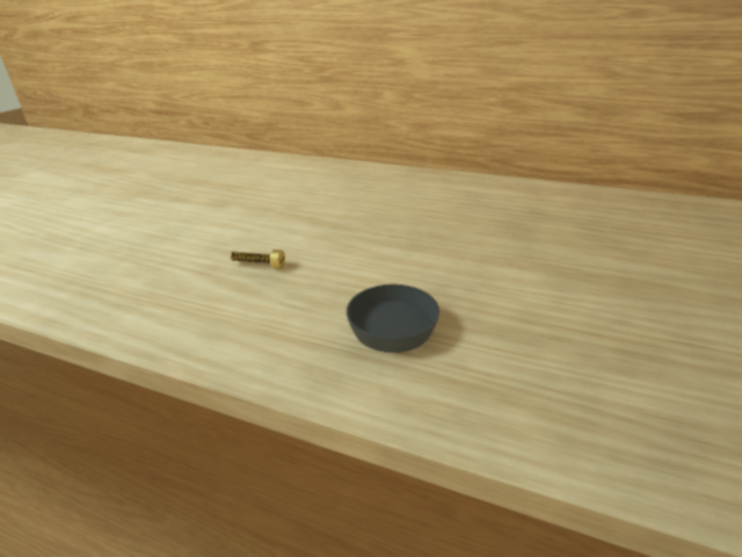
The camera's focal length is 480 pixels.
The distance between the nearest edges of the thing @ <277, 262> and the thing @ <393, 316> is 122 millimeters.
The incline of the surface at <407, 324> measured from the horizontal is 0 degrees.
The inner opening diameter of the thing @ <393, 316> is 84 millimeters.
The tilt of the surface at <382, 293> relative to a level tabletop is 75 degrees.
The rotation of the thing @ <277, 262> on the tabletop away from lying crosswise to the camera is 11 degrees.
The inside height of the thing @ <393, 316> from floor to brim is 17 millimeters.
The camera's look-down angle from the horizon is 32 degrees.
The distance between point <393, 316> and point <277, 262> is 160 millimeters.
